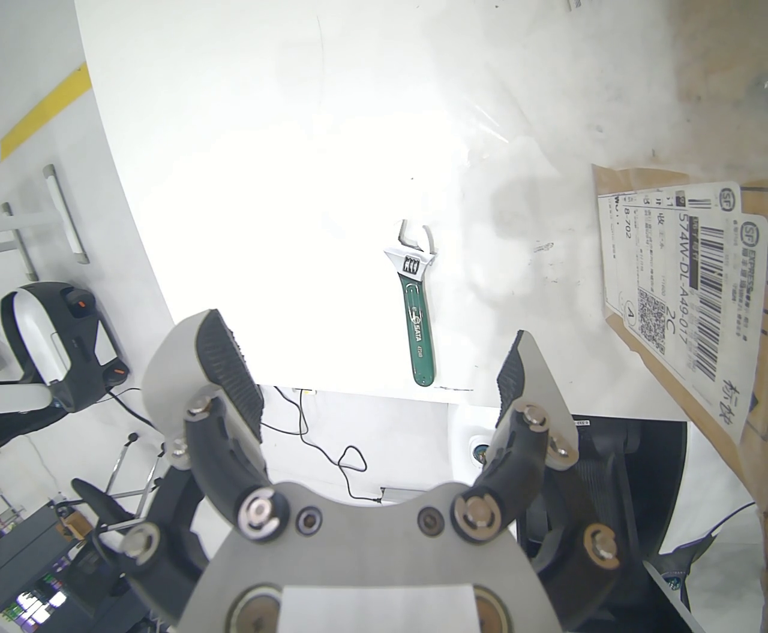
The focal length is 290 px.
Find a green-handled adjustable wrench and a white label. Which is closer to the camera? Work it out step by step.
Green-handled adjustable wrench: pixel (411, 258), depth ≈ 23.4 cm
White label: pixel (684, 258), depth ≈ 9.1 cm
Comparison: 9.1 < 23.4
Closer to the camera: white label
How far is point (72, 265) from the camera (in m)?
1.43
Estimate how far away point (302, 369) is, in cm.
33.2
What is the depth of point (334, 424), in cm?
122.5
